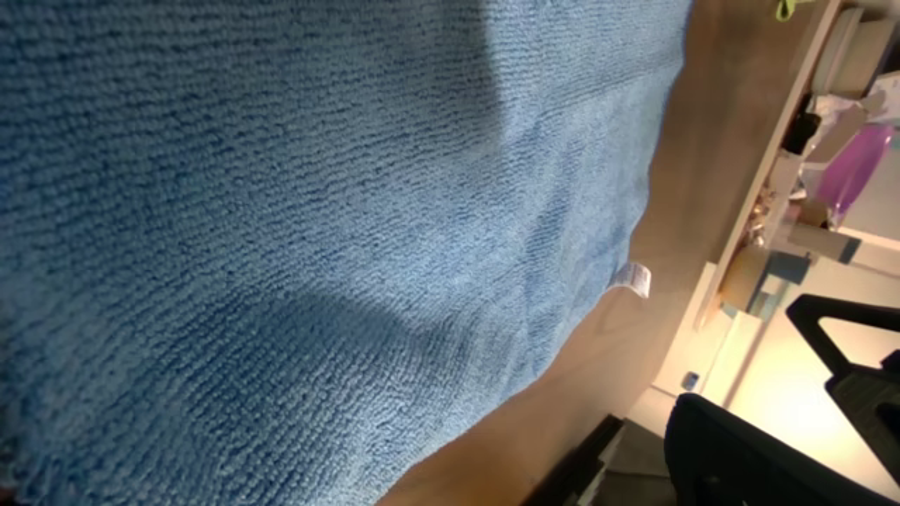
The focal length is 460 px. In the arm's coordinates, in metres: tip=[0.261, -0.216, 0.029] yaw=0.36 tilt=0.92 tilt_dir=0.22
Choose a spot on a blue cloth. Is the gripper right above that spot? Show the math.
Blue cloth: at (324, 183)
Spot straight below the gripper: (345, 346)
Offset right in the image ~ 0.004 m
Offset up in the image ~ 0.040 m
Image right, in the arm's axes = (cos(yaw), sin(yaw)) = (cos(0.36), sin(0.36)) = (0.936, 0.352)
Image up, in the arm's axes = (-sin(yaw), cos(yaw)) = (-0.352, 0.936)
Move = offset right * image right + offset up * image up = 0.004 * (0.936, 0.352) + 0.040 * (-0.352, 0.936) = (-0.010, 0.039) m
New position = tip + move = (0.261, -0.216) + (-0.010, 0.039) = (0.251, -0.177) m
Length of the move = sqrt((-0.010)**2 + 0.039**2) = 0.040 m
Lined up (within 0.02 m)? 0.040 >= 0.02, so no
